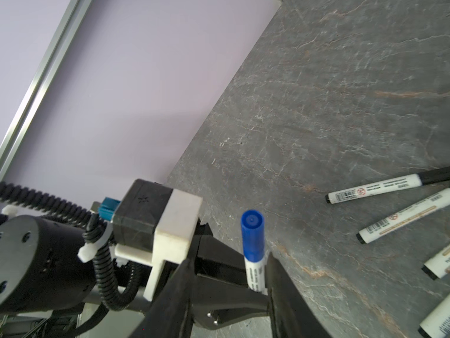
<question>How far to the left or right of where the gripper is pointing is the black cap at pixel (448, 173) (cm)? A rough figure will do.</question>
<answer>Roughly 23 cm to the right.</answer>
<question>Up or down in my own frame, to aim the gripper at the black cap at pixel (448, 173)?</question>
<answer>You'd move down.</answer>
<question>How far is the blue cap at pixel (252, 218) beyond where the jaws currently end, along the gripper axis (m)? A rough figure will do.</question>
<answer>Around 0.02 m to go.</answer>
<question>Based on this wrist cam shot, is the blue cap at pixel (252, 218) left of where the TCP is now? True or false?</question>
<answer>False</answer>
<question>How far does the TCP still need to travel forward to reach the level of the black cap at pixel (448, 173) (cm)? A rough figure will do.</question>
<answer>11 cm more.</answer>
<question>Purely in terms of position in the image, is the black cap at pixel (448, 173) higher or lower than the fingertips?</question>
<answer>The black cap at pixel (448, 173) is higher in the image.</answer>
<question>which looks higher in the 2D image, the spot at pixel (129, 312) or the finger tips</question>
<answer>In the 2D image, the finger tips appear higher than the spot at pixel (129, 312).</answer>
